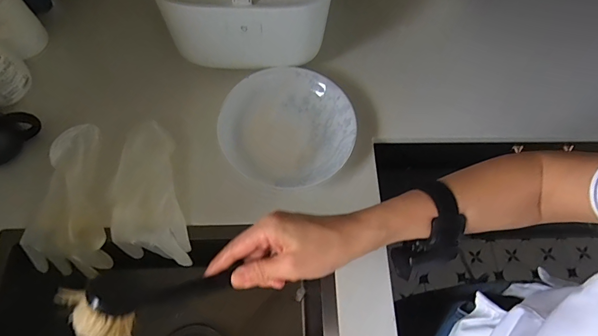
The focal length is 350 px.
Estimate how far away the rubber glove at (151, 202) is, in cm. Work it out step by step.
Edges: (154, 120), (176, 262)
Actual span ≈ 20.6 cm
Span in the image = √((176 − 154)² + (262 − 120)²) = 144 px
Depth = focal length × actual span ÷ span in the image = 350 × 20.6 ÷ 144 = 50.1 cm
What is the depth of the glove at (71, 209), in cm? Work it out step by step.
Edges: (73, 126), (89, 277)
Actual span ≈ 21.5 cm
Span in the image = √((89 − 73)² + (277 − 126)²) = 152 px
Depth = focal length × actual span ÷ span in the image = 350 × 21.5 ÷ 152 = 49.5 cm
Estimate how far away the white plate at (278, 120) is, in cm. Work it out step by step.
Edges: (216, 127), (357, 127)
Actual span ≈ 20.9 cm
Span in the image = 357 − 216 = 141 px
Depth = focal length × actual span ÷ span in the image = 350 × 20.9 ÷ 141 = 51.9 cm
